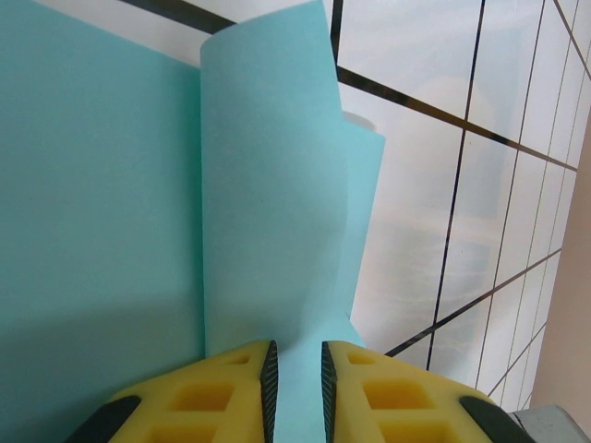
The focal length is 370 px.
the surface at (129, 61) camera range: 61mm.
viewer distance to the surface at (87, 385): 65mm.
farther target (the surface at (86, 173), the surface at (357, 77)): The surface at (357, 77).
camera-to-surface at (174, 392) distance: 66mm.
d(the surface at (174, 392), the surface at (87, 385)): 16mm.
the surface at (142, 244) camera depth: 68mm.
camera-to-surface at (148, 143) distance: 65mm.
